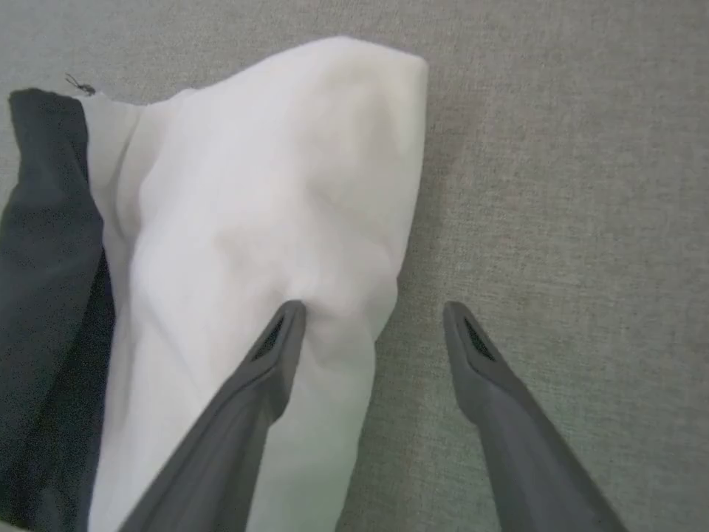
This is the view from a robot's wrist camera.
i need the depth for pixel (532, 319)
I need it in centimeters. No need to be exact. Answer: approximately 13cm
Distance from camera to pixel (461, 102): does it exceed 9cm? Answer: yes
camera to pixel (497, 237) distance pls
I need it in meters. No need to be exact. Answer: approximately 0.14m
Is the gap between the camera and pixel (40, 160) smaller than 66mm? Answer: no
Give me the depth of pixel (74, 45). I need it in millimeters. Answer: approximately 256mm
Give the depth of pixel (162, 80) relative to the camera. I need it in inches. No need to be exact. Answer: approximately 8in
